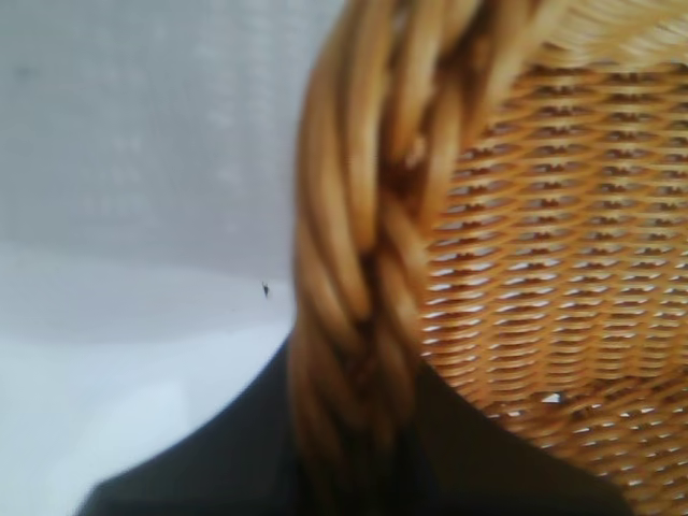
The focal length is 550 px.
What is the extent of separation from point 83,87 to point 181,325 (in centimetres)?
9.6

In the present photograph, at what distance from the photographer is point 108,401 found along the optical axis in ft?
0.76

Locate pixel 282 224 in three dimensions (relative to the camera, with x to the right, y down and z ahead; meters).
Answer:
(-0.027, -0.008, 0.216)

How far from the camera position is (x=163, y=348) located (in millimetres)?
228

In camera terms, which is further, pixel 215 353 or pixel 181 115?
pixel 215 353

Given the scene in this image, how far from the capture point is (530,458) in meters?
0.07

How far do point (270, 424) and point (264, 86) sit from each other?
0.14 meters

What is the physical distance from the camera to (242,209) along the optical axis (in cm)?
20.9

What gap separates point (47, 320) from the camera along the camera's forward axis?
210mm

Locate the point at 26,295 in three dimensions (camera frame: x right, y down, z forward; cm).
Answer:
(-11.8, 1.9, 20.3)

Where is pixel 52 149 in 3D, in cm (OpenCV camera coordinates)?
(-9.8, -3.1, 18.4)

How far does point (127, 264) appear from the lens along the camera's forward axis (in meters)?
0.21

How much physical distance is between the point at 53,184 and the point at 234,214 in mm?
61

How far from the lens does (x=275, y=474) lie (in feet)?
0.20

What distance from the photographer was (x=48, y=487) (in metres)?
0.24

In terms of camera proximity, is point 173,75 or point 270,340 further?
point 270,340

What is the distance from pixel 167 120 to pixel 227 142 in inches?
0.83

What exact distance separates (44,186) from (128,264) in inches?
1.54

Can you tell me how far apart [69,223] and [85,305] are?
34 millimetres

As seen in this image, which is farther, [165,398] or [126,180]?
[165,398]

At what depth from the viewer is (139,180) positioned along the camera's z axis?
195 mm
